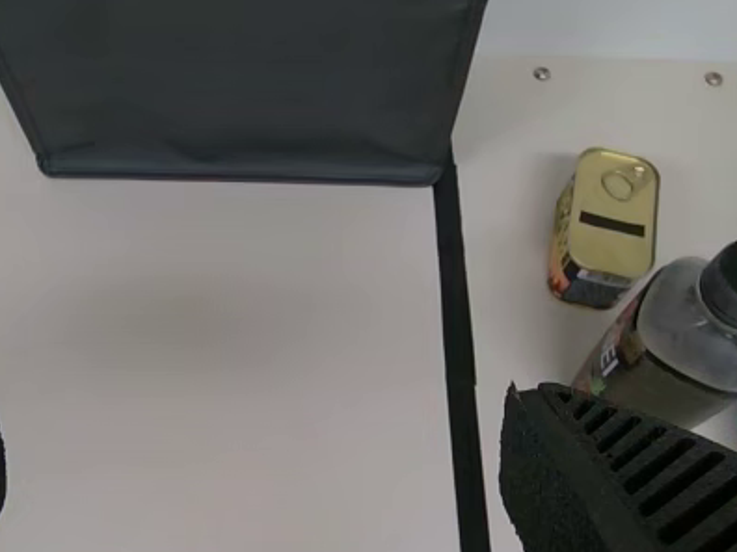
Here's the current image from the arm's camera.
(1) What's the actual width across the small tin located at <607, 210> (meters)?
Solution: 0.061 meters.
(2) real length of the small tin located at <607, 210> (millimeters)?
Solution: 107 millimeters.
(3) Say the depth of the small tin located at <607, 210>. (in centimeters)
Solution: 47.4 centimeters.
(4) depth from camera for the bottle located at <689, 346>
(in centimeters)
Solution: 34.2 centimeters.
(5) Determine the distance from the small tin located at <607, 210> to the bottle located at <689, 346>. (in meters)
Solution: 0.161 meters.
